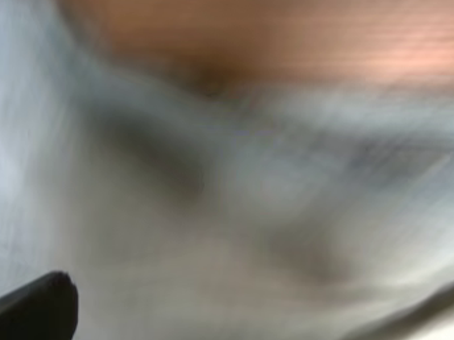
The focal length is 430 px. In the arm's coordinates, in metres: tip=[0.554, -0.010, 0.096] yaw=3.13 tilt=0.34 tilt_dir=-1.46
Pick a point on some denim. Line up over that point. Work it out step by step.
Denim: at (283, 227)
Spot straight below the gripper: (290, 193)
Gap right in the image ≈ -0.003 m
Gap up in the image ≈ -0.017 m
Image right, in the arm's axes = (cos(yaw), sin(yaw)) = (cos(3.13), sin(3.13)) = (-1.000, 0.012)
Image up, in the arm's axes = (-sin(yaw), cos(yaw)) = (-0.012, -1.000)
Move = gap right · image right + gap up · image up = -0.003 · (-1.000, 0.012) + (-0.017) · (-0.012, -1.000) = (0.003, 0.017) m
New position = tip + move = (0.554, -0.010) + (0.003, 0.017) = (0.557, 0.007) m
Distance to move = √(0.003² + 0.017²) = 0.017 m
Lined up to begin with (within 0.02 m)? 0.017 < 0.02, so yes
